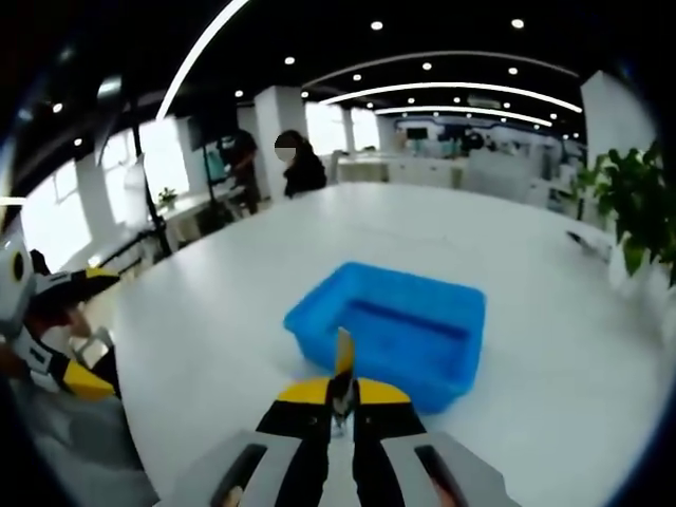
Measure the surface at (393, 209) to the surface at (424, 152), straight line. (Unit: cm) 470
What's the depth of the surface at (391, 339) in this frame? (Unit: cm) 23
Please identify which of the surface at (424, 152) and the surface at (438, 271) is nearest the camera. surface at (438, 271)
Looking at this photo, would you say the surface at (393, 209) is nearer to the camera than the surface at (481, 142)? yes
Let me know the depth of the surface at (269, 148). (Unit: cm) 347
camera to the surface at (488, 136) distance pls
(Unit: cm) 345
